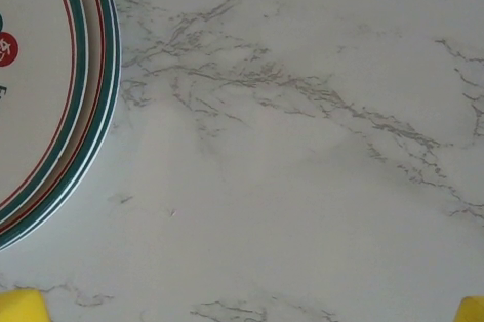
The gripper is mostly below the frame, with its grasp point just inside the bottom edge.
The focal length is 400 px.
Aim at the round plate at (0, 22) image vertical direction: up
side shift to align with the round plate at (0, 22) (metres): left 0.12
